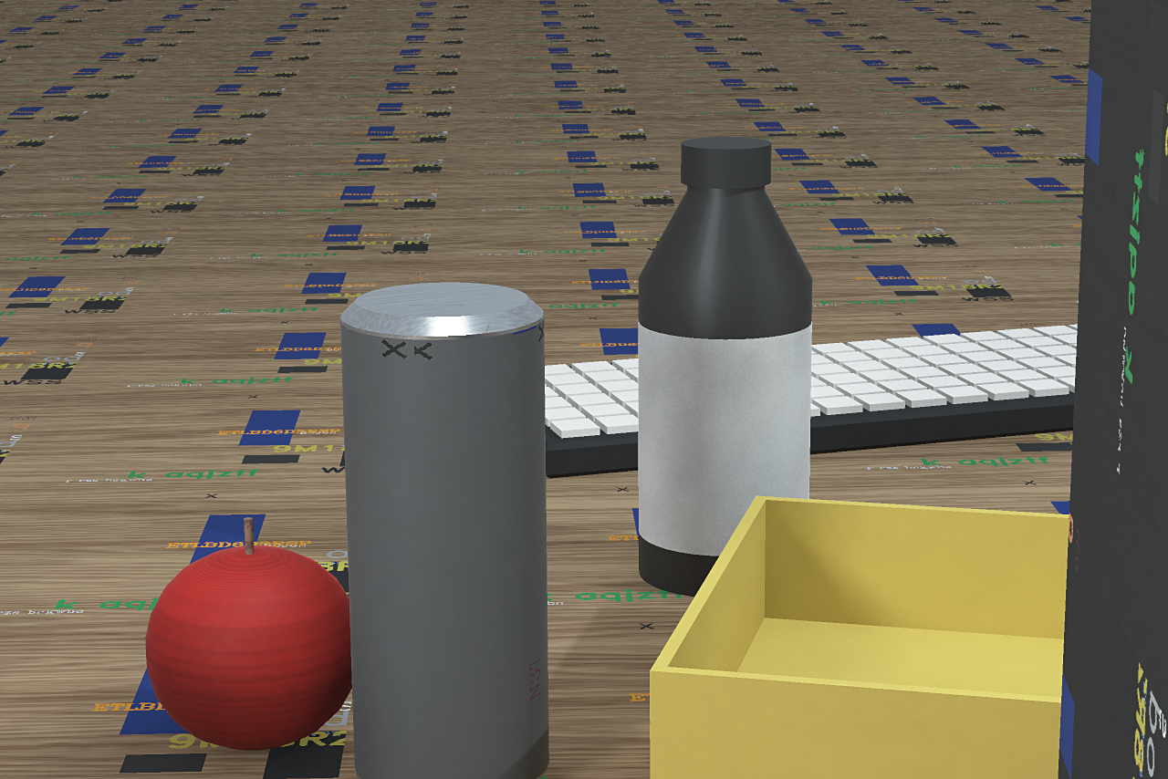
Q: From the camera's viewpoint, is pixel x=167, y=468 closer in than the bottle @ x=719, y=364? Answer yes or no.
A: No
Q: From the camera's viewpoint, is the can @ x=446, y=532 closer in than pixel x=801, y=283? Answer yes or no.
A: Yes
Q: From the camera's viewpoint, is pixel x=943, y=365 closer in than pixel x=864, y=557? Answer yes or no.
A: No
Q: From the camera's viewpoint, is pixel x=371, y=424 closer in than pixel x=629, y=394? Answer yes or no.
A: Yes
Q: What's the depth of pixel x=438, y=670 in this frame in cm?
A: Approx. 62.0 cm
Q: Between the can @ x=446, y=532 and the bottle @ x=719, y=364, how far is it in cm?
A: Approx. 19.4 cm
